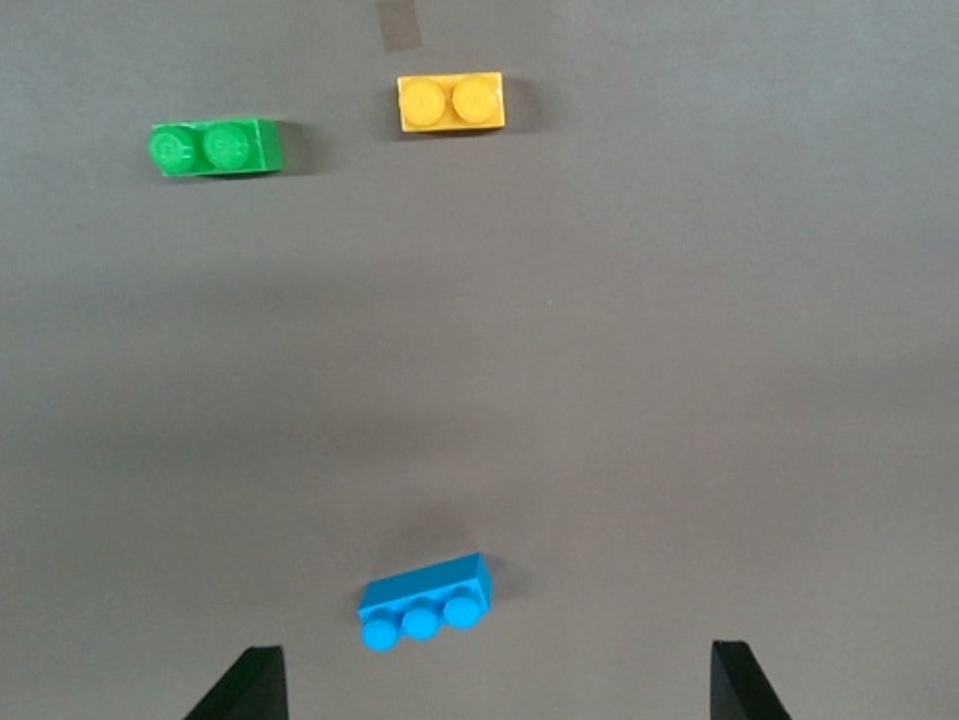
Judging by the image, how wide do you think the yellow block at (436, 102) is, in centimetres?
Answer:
3.1 cm
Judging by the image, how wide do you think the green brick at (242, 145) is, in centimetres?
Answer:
3.1 cm
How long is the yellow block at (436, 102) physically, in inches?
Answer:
2.4 in
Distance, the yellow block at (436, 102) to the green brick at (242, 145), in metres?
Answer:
0.119 m
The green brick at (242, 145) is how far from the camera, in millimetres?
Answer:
424 mm
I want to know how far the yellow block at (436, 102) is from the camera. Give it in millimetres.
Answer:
418 mm
